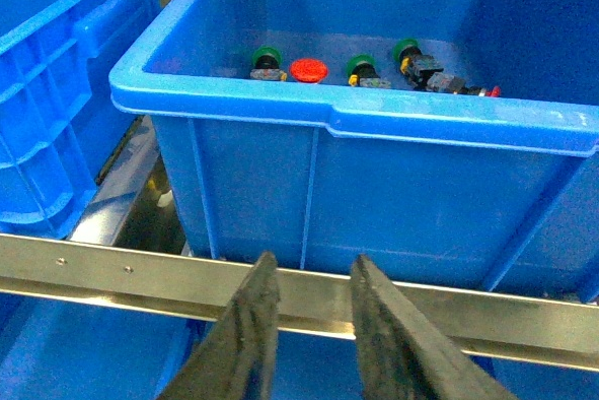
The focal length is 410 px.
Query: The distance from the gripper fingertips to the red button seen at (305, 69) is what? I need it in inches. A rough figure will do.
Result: 17
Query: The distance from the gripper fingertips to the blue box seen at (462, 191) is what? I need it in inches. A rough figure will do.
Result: 6
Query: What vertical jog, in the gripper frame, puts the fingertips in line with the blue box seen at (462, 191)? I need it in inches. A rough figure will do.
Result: down by 2
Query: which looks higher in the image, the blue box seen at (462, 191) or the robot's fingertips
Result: the blue box seen at (462, 191)
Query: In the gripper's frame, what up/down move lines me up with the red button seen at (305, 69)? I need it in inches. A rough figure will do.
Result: down by 3
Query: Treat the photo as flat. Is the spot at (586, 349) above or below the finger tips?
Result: below
